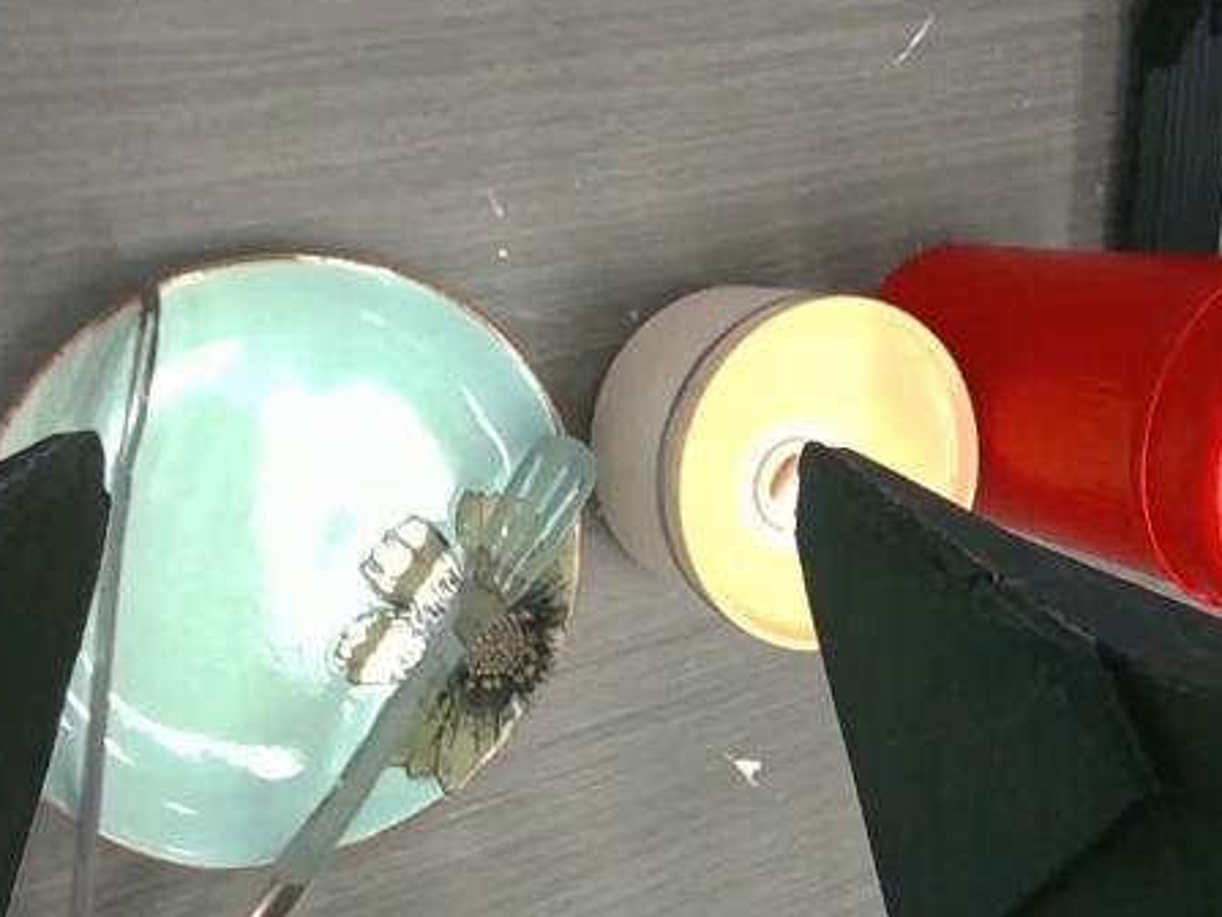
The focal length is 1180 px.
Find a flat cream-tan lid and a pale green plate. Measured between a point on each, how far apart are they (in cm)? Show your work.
Flat cream-tan lid: pixel (866, 418), depth ≈ 38.3 cm
Pale green plate: pixel (265, 391), depth ≈ 37.4 cm
Gap across the image ≈ 19.4 cm
Depth gap = 38.3 − 37.4 = 0.9 cm
Total distance = √(gap across the image² + depth gap²) = √(19.4² + 0.9²) = 19.4 cm
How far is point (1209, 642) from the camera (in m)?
0.083
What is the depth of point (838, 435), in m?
0.382
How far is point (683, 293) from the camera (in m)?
0.436
